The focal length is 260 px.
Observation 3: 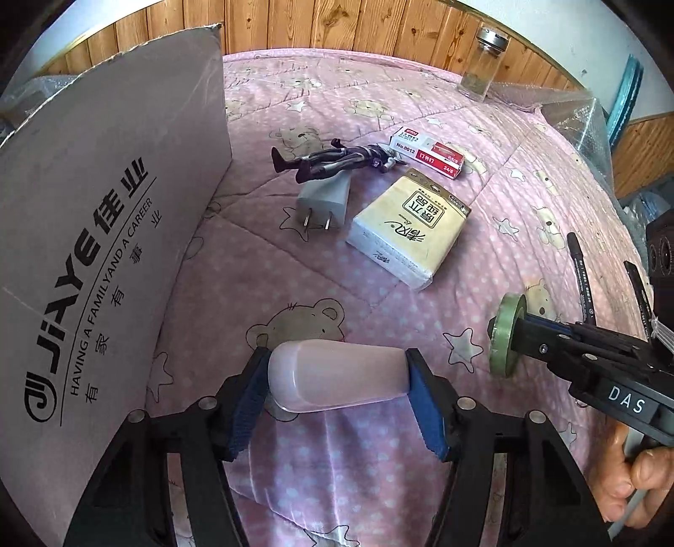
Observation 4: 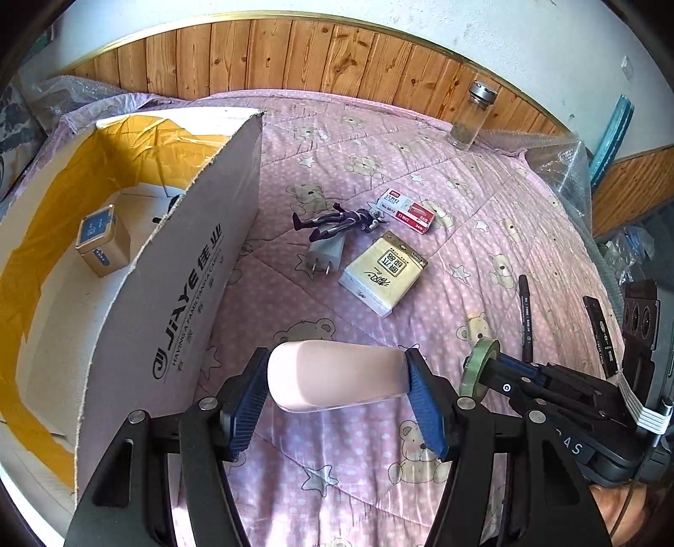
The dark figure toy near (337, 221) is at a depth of 0.257m.
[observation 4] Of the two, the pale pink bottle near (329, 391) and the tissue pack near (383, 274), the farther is the tissue pack.
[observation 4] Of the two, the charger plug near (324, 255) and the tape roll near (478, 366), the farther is the charger plug.
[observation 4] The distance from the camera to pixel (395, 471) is 0.159m.
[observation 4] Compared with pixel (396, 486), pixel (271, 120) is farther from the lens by 0.251m.
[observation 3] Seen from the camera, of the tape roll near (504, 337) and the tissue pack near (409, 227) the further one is the tissue pack.
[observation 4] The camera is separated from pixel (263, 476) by 0.141m.
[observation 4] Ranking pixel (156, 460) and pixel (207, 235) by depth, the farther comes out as pixel (207, 235).
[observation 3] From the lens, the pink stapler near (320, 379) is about 0.079m away.
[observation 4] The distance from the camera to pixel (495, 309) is 0.266m.
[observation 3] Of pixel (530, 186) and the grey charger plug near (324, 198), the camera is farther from pixel (530, 186).
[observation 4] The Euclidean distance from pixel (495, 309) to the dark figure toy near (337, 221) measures 0.209m.
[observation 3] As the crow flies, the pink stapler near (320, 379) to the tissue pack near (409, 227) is 0.115m.
